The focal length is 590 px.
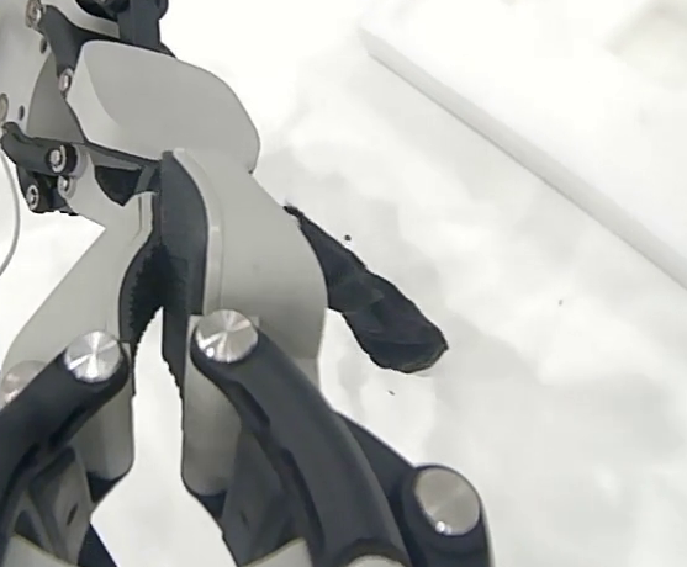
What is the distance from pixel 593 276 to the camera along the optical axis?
392 mm

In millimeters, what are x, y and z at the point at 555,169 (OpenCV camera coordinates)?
(121, -67, 383)

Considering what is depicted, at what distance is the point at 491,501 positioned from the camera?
38.2cm

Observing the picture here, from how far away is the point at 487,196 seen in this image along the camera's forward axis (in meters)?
0.419

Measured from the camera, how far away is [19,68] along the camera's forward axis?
182 mm

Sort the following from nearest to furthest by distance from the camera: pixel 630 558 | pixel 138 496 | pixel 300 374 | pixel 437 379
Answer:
1. pixel 300 374
2. pixel 630 558
3. pixel 437 379
4. pixel 138 496

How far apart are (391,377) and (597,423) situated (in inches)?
4.51

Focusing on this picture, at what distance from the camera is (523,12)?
1.316 feet

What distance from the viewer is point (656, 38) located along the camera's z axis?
0.376 metres

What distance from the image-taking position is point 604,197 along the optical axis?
1.197 ft

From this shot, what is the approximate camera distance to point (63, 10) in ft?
0.553

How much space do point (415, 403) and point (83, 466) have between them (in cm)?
33.8

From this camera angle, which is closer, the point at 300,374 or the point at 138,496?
the point at 300,374

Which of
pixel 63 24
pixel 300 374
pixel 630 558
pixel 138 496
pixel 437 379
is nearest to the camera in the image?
pixel 300 374

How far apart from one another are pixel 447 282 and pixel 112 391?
1.150ft

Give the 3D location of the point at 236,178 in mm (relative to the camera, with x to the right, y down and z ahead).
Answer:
(-19, -18, 104)

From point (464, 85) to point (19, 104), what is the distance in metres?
0.294

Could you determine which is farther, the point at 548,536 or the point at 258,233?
the point at 548,536

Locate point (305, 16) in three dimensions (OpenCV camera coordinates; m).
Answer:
(-0.032, -0.226, 0.492)

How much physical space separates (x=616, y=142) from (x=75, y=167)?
0.311 m

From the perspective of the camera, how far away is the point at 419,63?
1.343 feet

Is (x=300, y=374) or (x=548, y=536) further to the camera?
(x=548, y=536)
